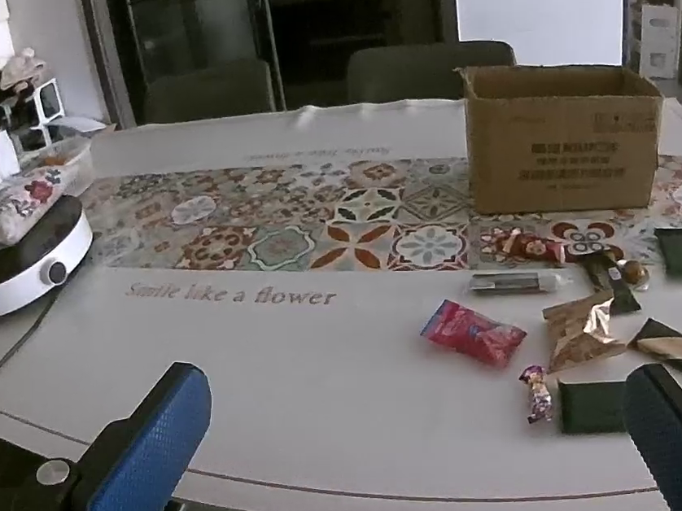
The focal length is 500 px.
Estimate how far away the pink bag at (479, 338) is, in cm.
44.0
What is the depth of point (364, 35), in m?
1.888
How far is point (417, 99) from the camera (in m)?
1.045
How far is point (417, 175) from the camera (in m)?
0.727
